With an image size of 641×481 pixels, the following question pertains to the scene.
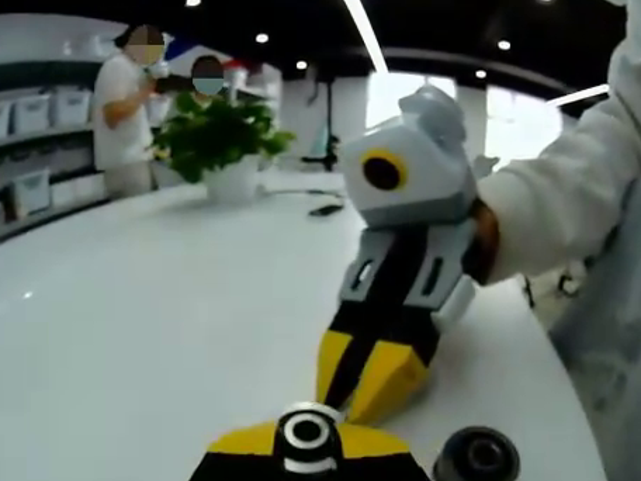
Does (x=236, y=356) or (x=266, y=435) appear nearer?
(x=266, y=435)

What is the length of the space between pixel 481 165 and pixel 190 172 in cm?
100.9

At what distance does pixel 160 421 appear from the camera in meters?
0.122

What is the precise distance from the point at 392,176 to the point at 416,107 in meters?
0.047

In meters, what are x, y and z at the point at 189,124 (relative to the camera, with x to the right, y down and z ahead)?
(-0.309, -0.292, 0.640)

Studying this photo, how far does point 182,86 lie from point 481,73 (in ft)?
14.920

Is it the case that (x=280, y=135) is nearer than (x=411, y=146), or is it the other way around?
(x=411, y=146)

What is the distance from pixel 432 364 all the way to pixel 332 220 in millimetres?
421

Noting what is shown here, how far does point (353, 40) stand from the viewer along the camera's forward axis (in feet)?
13.092

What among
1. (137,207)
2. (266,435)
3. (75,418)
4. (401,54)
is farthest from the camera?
(401,54)

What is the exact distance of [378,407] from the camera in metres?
0.122

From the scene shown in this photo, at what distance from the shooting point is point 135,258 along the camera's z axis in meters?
0.365

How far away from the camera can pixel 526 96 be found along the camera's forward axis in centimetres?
406.0

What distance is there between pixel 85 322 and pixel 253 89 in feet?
13.666

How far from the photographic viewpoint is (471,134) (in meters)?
4.658

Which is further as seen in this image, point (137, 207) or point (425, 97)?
point (137, 207)

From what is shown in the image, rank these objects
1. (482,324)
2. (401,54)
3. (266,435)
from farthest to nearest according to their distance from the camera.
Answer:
1. (401,54)
2. (482,324)
3. (266,435)

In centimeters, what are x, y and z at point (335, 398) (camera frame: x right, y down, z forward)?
(0.9, 8.1, 13.9)

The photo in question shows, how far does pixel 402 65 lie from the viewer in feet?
15.245

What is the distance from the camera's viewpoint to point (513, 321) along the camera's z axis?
9.36 inches

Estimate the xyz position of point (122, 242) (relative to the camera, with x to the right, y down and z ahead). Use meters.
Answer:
(-0.338, -0.008, 0.436)

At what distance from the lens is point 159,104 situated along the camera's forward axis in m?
2.284

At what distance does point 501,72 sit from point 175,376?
6078 millimetres
